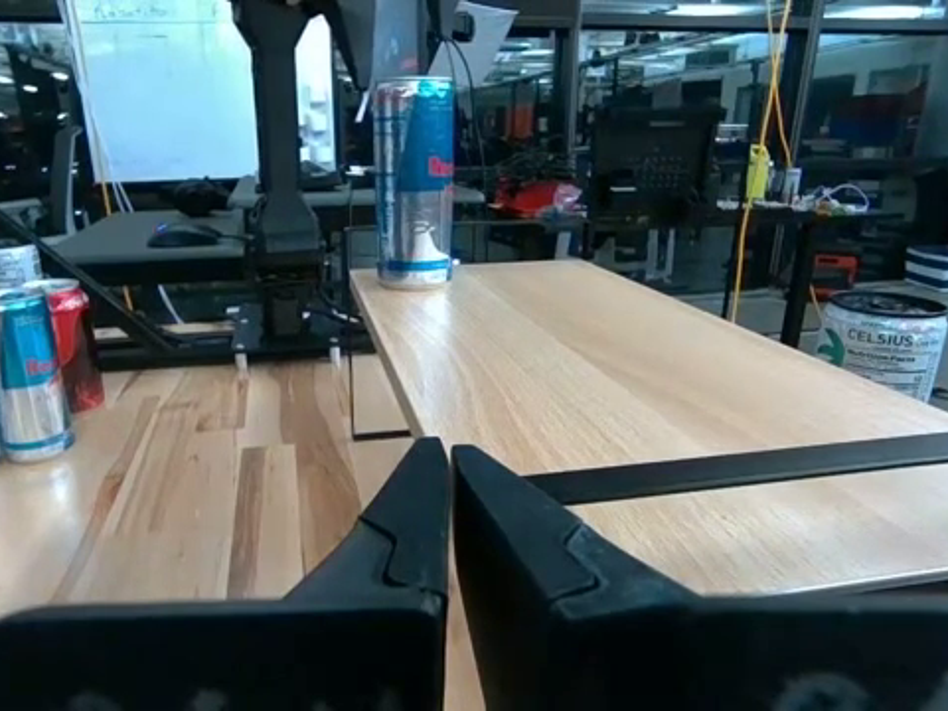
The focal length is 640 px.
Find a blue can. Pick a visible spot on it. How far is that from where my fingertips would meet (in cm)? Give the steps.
Where the fingertips would meet: at (462, 464), depth ≈ 10.9 cm
Blue can: at (8, 309), depth ≈ 49.4 cm
Forward = object depth - fingertip depth = 49.4 - 10.9 = 38.5 cm
Right of the fingertips ≈ -31.5 cm
Down from the fingertips ≈ -5.4 cm
Straight-line distance = √(forward² + right² + down²) = √(38.5² + (-31.5)² + (-5.4)²) = 50.0 cm
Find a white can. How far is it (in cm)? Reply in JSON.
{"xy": [883, 332], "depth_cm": 33.9}
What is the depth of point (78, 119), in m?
2.946
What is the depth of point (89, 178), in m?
3.000
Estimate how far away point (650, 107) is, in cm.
226.8
